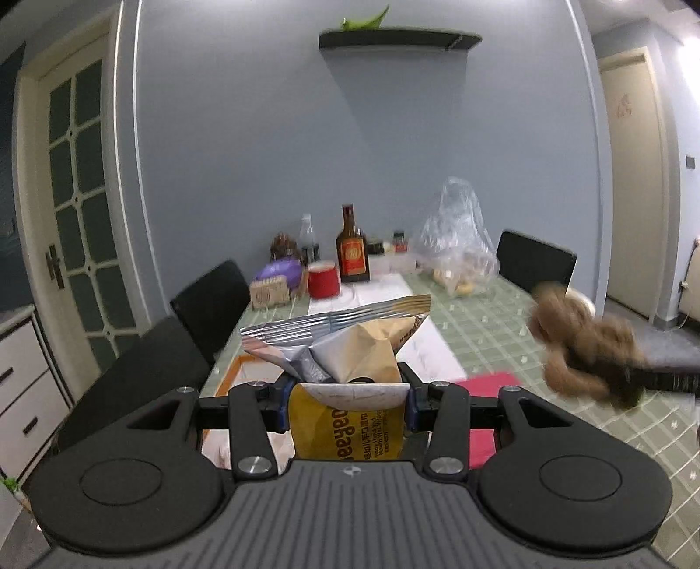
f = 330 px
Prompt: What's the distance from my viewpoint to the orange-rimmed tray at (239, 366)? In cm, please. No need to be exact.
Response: 42 cm

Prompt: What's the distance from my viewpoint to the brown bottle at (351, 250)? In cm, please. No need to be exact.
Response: 102 cm

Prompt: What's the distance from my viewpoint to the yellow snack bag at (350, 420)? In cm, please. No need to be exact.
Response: 11 cm

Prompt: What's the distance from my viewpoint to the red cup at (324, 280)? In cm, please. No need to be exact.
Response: 93 cm

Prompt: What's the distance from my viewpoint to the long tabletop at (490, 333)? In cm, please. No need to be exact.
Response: 64 cm

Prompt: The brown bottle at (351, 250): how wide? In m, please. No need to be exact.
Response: 0.09 m

